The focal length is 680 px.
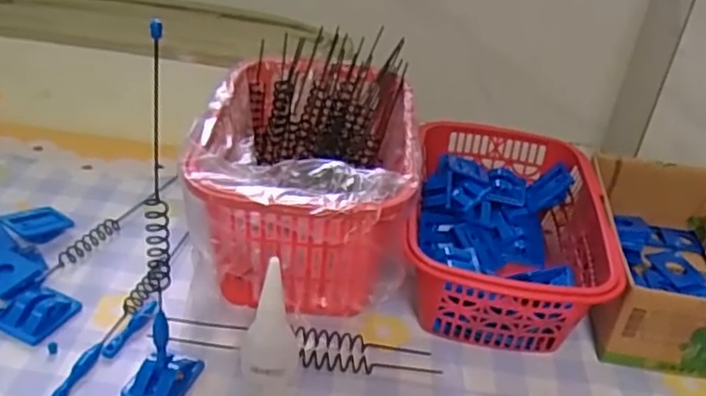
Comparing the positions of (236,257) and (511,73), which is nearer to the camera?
(236,257)

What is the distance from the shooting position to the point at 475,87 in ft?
2.32

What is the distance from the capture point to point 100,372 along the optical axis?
0.42m

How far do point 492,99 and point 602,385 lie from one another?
13.51 inches

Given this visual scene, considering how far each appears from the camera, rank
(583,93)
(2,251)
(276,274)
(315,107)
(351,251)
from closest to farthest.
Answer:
1. (276,274)
2. (351,251)
3. (2,251)
4. (315,107)
5. (583,93)

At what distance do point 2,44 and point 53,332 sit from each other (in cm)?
31.5

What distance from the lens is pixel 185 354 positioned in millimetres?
440

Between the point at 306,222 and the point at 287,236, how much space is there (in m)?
0.02

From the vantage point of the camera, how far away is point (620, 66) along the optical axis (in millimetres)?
675

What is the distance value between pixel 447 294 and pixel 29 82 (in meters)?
0.45

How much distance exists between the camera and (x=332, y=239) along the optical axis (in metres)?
0.44

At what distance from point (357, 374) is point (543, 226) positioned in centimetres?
23.9

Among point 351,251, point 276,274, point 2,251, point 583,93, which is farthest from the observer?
point 583,93

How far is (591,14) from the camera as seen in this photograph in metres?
0.66

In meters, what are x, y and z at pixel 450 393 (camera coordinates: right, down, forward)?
(0.063, 0.127, 0.439)

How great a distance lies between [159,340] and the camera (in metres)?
0.40

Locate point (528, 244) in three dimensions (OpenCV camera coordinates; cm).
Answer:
(14.5, 3.8, 56.0)

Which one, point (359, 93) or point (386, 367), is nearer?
point (386, 367)

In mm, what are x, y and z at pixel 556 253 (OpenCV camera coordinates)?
(167, 46, 556)

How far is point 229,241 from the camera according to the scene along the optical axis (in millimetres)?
444

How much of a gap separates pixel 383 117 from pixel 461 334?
197 millimetres

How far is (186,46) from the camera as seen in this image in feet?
2.02

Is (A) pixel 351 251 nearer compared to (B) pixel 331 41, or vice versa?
(A) pixel 351 251
